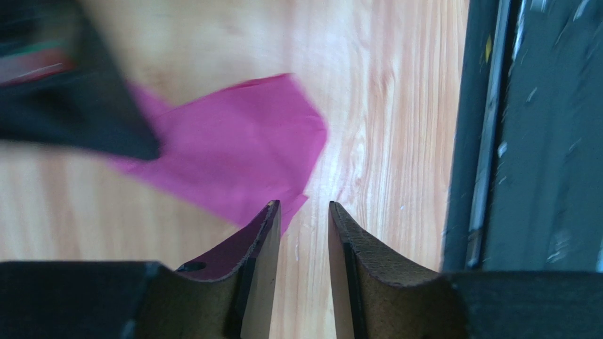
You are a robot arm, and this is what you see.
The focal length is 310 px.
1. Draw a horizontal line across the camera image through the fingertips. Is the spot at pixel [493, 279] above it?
no
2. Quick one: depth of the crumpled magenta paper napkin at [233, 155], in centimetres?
19.7cm
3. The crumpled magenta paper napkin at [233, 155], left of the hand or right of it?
left
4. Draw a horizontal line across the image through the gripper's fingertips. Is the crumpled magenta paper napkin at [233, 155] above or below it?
above
